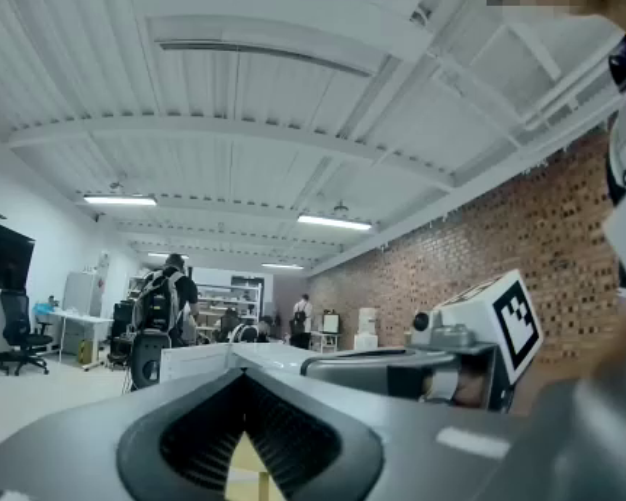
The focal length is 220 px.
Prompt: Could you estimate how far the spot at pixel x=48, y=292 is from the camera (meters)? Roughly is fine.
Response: 1.81 m

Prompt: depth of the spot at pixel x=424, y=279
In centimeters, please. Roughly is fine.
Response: 319 cm

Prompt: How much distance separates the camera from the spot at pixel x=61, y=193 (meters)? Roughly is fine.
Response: 2.04 m

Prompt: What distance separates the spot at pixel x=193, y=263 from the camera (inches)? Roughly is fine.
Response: 166 in

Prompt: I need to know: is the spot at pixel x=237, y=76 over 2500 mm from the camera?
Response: no

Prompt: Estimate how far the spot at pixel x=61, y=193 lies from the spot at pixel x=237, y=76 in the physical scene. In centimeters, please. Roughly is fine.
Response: 348 cm

